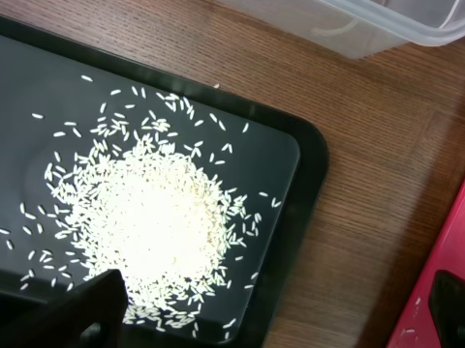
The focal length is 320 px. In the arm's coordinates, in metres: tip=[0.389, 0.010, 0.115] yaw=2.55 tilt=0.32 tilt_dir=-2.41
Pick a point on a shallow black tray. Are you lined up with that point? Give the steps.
Shallow black tray: pixel (306, 170)
Going straight down, the gripper lands at: (264, 197)
Error right in the picture ~ 0.030 m
Error up in the picture ~ 0.019 m
Picture right, in the arm's axes = (cos(yaw), sin(yaw)) = (cos(2.55), sin(2.55)) = (-0.830, 0.558)
Picture up, in the arm's axes = (-sin(yaw), cos(yaw)) = (-0.558, -0.830)
Move = error right * picture right + error up * picture up = 0.030 * (-0.830, 0.558) + 0.019 * (-0.558, -0.830) = (-0.036, 0.001) m
Target = tip + move = (0.389, 0.010) + (-0.036, 0.001) = (0.353, 0.011) m
Length of the move = sqrt((-0.036)**2 + 0.001**2) = 0.036 m
Lined up (within 0.02 m)? 0.036 >= 0.02, so no
